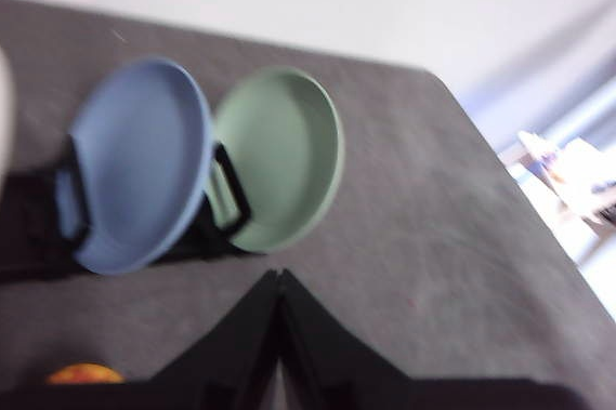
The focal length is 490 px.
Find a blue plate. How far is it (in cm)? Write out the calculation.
Position in the image: (134, 166)
Opposite edges: (102, 274), (168, 61)
Size in pixels = sqrt((168 - 102)^2 + (274 - 61)^2) = 223 px
True size ≈ 19.7 cm
Distance from the camera = focal length * true size / size in pixels = 490 * 19.7 / 223 = 43.3 cm
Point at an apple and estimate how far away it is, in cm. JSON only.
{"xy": [83, 372], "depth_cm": 37.2}
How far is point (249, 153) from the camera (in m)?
0.560
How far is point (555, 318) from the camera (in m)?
0.770
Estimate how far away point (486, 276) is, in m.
0.751
